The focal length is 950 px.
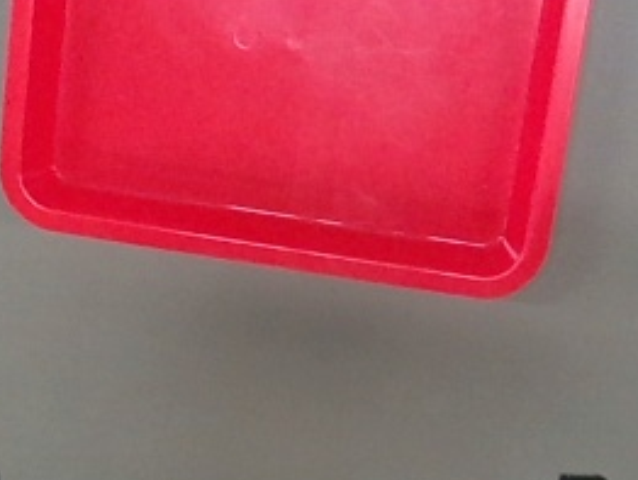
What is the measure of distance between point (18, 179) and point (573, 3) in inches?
13.61

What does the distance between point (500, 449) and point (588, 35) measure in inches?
10.53

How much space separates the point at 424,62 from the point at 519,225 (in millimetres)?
113

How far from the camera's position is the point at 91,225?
58.3 centimetres

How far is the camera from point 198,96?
1.898 feet

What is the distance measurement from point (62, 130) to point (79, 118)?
1.4 centimetres

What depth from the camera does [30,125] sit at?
57.5 centimetres

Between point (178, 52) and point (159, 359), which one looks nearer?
point (178, 52)

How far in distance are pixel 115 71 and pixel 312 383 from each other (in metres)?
0.23

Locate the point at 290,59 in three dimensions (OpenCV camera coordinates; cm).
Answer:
(-1.7, -11.0, 56.7)

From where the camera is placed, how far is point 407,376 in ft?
2.01

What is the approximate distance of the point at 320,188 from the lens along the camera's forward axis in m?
0.59

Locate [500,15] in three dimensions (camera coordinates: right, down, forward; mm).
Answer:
(108, -133, 546)

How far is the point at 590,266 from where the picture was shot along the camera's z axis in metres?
0.58

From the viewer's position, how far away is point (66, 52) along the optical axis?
58.0 centimetres

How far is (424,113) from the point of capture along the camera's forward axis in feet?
1.86

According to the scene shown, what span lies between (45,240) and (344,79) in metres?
0.22

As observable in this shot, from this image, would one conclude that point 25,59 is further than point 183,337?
No

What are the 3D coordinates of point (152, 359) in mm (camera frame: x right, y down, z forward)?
(-108, 76, 629)

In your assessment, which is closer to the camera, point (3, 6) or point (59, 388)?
point (3, 6)

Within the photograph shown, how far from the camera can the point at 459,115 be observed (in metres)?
0.56
